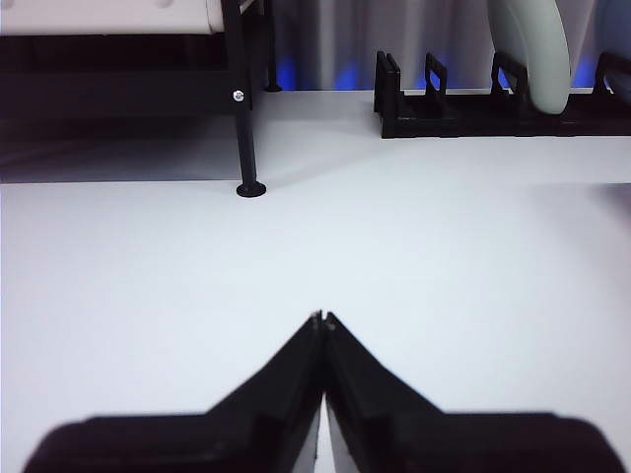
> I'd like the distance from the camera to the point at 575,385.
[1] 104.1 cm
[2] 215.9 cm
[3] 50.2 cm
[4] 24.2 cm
[4] 24.2 cm
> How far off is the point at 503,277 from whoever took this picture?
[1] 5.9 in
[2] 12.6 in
[2] 12.6 in
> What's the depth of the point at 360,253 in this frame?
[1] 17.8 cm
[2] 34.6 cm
[2] 34.6 cm
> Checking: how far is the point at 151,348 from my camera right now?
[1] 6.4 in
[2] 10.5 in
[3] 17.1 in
[2] 10.5 in
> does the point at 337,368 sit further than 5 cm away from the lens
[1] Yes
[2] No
[1] Yes
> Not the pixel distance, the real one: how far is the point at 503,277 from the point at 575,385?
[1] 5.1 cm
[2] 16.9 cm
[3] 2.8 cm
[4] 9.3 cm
[4] 9.3 cm
